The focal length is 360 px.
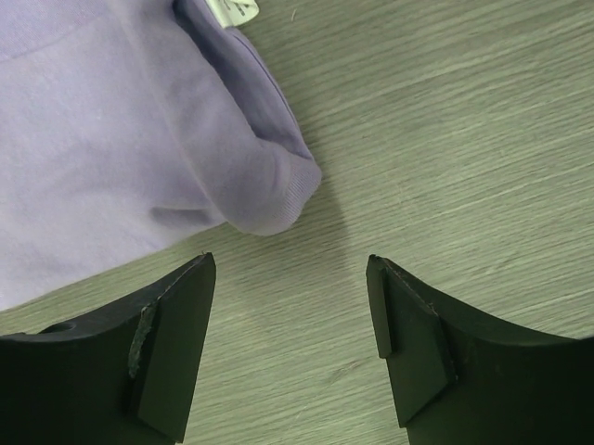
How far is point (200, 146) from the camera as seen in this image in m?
0.120

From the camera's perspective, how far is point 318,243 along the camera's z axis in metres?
0.183

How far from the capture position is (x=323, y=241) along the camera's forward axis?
0.183 meters

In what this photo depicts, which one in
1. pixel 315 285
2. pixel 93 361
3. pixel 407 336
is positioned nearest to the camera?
pixel 93 361

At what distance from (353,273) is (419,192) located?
5.2 centimetres

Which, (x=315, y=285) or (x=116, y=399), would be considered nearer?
(x=116, y=399)

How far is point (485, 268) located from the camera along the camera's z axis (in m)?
0.188

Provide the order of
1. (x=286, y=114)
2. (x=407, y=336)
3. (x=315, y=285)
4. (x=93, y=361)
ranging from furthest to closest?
(x=315, y=285) > (x=286, y=114) > (x=407, y=336) > (x=93, y=361)

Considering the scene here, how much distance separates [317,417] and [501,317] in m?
0.118

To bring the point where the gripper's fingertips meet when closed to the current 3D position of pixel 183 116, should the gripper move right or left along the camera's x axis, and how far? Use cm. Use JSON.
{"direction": "left", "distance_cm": 3.4}

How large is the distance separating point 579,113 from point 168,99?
18.1cm

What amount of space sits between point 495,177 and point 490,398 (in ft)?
0.463

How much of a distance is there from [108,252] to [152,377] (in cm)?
11.2

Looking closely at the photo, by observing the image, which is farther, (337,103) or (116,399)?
(337,103)

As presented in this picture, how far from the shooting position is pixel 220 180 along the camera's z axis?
0.412 feet

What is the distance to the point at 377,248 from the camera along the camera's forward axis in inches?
7.26

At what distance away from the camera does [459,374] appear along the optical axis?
0.071 meters

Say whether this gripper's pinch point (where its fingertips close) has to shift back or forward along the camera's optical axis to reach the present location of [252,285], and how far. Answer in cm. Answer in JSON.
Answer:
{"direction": "forward", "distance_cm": 3.9}

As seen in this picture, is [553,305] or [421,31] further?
[553,305]

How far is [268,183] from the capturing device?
0.133m

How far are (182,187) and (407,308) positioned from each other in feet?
0.348

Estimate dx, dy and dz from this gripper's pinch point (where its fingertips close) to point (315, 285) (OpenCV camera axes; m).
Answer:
(0.011, 0.015, 0.040)

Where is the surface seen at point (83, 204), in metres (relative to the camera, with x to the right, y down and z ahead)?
(-0.101, -0.008, 0.169)

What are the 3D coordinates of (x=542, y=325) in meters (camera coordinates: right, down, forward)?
(0.134, 0.057, 0.197)

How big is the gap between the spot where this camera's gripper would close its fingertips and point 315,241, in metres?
0.036

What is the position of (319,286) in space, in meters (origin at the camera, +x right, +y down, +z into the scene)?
(0.011, 0.033, 0.189)

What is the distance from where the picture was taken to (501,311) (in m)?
0.195
